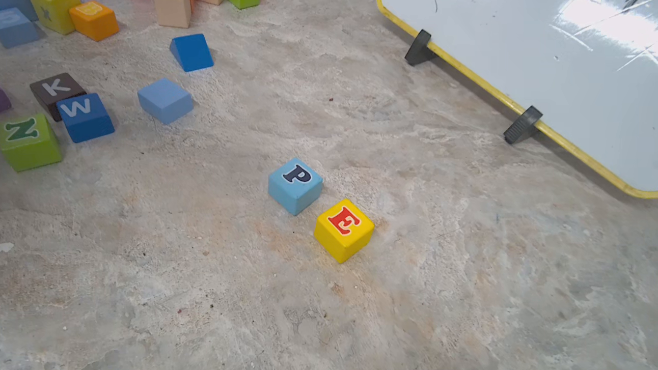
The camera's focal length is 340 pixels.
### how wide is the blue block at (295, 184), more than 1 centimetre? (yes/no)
Yes

